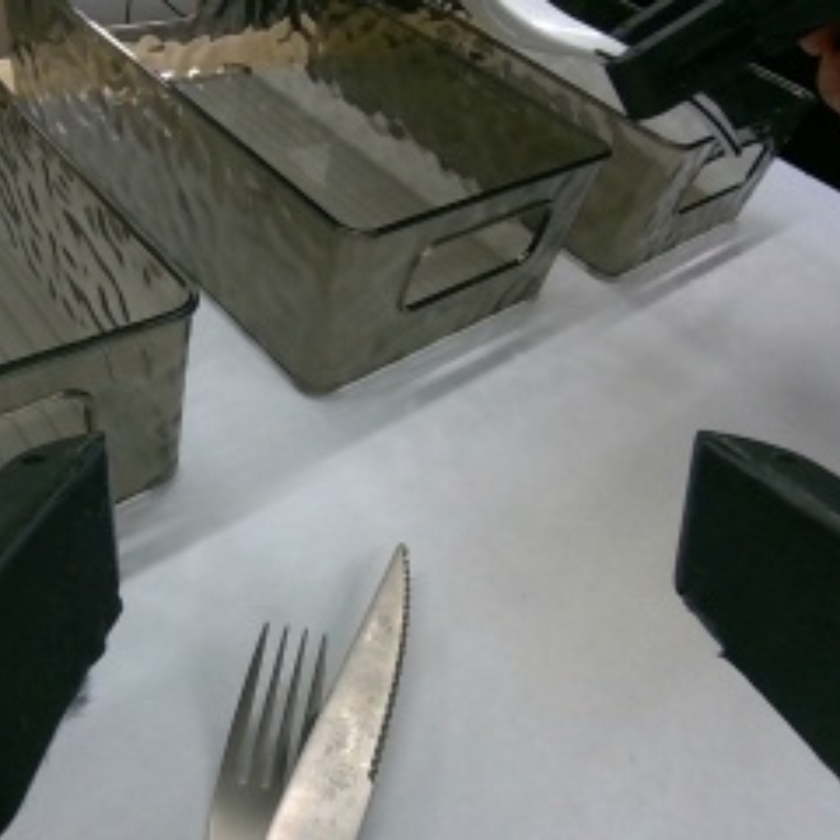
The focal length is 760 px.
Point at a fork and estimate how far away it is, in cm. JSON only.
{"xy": [264, 747], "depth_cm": 19.8}
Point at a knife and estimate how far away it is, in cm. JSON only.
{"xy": [330, 782], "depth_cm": 18.7}
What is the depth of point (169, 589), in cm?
22.8
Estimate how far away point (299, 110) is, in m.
0.451
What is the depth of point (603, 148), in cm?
31.6
